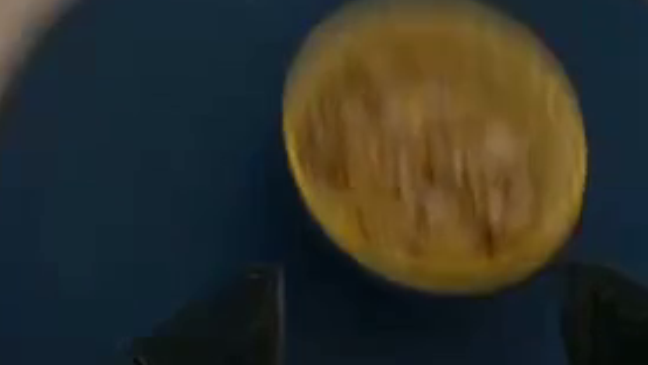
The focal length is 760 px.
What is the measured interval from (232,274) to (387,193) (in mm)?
76

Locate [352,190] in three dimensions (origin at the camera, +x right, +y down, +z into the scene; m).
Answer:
(0.011, 0.003, 0.292)

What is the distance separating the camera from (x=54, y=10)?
35.7 cm

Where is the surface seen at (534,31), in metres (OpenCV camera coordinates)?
(0.111, -0.079, 0.392)

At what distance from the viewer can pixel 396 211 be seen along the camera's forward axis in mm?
291

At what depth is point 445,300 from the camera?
329mm

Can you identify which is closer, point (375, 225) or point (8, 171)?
point (375, 225)

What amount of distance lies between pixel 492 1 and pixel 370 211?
0.167 m

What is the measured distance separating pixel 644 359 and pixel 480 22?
0.851 ft

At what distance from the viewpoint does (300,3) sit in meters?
0.379

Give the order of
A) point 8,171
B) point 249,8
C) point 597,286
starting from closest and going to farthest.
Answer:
1. point 597,286
2. point 8,171
3. point 249,8

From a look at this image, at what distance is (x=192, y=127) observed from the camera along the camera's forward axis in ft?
1.128

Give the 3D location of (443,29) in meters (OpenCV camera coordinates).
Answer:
(0.051, -0.066, 0.321)

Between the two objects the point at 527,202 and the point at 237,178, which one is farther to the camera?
the point at 237,178

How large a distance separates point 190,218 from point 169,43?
0.291 feet

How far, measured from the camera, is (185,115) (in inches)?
13.61

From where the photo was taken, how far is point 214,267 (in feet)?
1.050

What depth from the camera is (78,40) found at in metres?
0.353

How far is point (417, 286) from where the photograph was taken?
27.7 cm

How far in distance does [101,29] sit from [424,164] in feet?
0.549

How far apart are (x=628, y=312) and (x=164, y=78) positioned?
295mm

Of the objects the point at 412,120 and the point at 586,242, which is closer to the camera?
the point at 412,120

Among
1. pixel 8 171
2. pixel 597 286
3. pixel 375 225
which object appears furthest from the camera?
pixel 8 171
